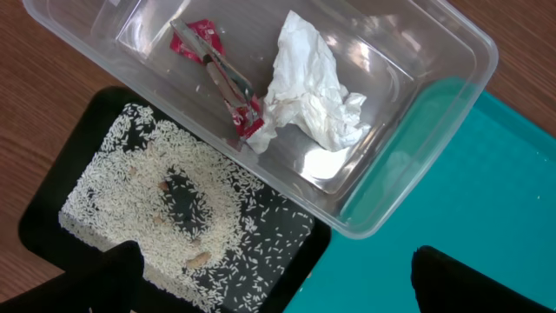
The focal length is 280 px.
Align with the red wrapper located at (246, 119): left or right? left
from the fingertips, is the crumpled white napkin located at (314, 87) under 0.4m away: Yep.
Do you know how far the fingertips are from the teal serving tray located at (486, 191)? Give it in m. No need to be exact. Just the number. 0.33
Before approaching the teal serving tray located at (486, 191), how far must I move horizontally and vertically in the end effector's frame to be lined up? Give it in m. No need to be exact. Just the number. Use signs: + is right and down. (0.24, 0.10)
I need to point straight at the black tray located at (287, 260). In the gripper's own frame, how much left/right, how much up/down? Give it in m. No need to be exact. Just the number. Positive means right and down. (0.01, 0.18)
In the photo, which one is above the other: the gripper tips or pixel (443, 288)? The gripper tips.
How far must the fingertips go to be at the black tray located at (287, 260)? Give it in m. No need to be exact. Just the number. 0.24
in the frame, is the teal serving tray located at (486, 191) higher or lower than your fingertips Higher.
